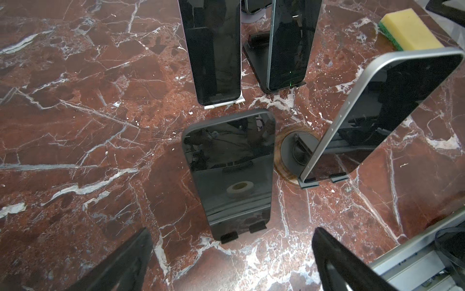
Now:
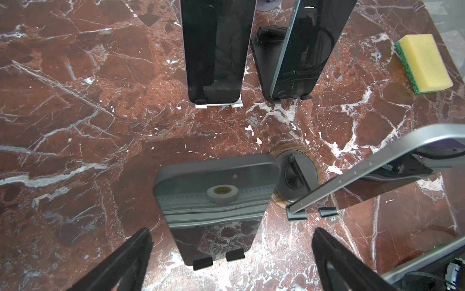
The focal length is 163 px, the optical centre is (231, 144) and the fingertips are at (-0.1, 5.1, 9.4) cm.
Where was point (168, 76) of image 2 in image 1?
[179, 89]
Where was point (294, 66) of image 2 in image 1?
[283, 58]
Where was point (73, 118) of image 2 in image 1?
[107, 135]
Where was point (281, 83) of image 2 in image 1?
[274, 74]
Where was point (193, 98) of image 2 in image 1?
[201, 100]
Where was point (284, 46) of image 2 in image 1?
[270, 43]
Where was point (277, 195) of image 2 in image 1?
[289, 173]
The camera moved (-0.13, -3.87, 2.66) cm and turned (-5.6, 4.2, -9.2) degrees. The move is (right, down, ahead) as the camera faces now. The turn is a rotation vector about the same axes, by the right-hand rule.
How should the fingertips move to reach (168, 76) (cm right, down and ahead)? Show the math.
Match in image 1: (179, 89)
Lens distortion: small
With the camera's turn undone = (179, 89) rotated by (5.6, -4.2, 9.2) degrees = (175, 60)
Shift in y = 60 - 76 = -16 px
Pixels from centre = 60 - 144 = -84 px
Depth = (focal length * move down - pixels from centre * move ahead) / shift = (163 * (-3.87) - (-84) * 2.66) / (-16) = (-630.81 - (-223.44)) / (-16) = -407.37 / (-16) = 25.5 cm
Right of the camera: about -9.8 cm
Down from the camera: about -10.0 cm
From the fingertips = (right, down, depth) - fingertips = (-9.8, -10.0, 25.5) - (-0.1, 5.1, 9.4) = (-9.7, -15.1, 16.1) cm
Would closing now pinch that exact spot? no
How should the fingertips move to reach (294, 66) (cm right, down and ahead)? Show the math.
Match in image 1: (283, 58)
Lens distortion: small
With the camera's turn undone = (283, 58) rotated by (5.6, -4.2, 9.2) degrees = (287, 48)
Shift in y = 48 - 66 = -18 px
Pixels from centre = 48 - 144 = -96 px
Depth = (focal length * move down - pixels from centre * move ahead) / shift = (163 * (-3.87) - (-96) * 2.66) / (-18) = (-630.81 - (-255.36)) / (-18) = -375.45 / (-18) = 20.9 cm
Right of the camera: about 8.0 cm
Down from the camera: about -9.4 cm
From the fingertips = (right, down, depth) - fingertips = (8.0, -9.4, 20.9) - (-0.1, 5.1, 9.4) = (8.1, -14.5, 11.5) cm
Would closing now pinch that exact spot? no
